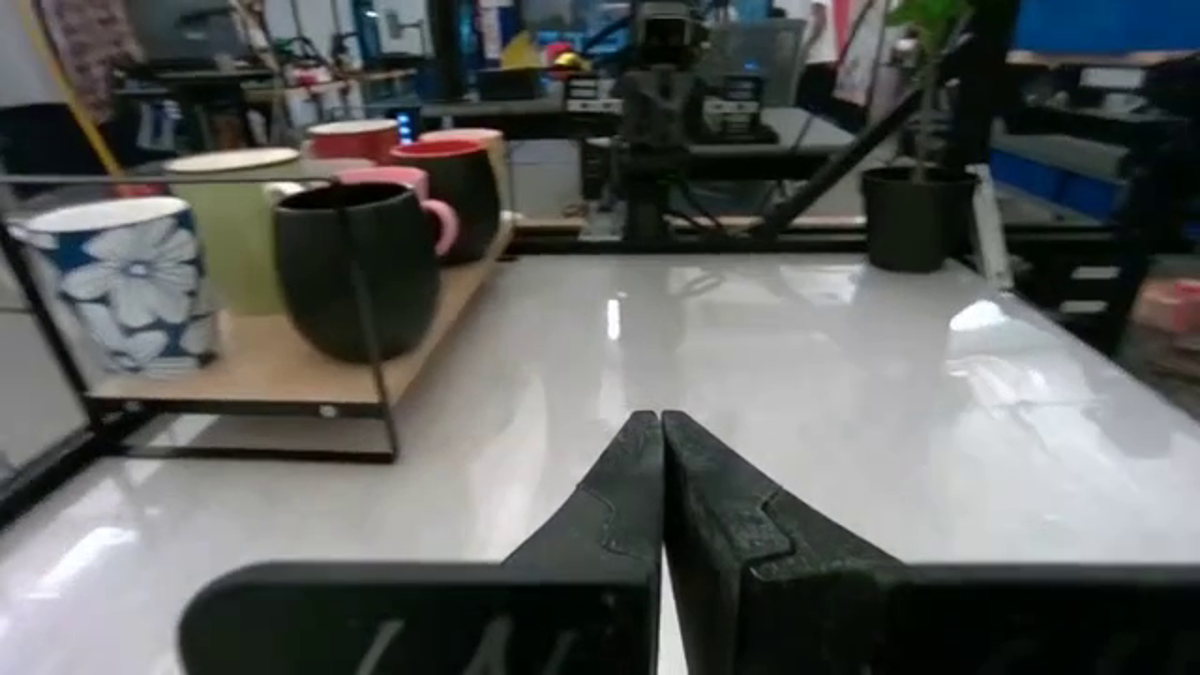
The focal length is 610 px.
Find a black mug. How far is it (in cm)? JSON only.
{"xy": [394, 242], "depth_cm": 38.1}
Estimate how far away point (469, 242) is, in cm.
58.1
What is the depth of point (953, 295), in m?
0.61
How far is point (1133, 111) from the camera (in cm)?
79.8
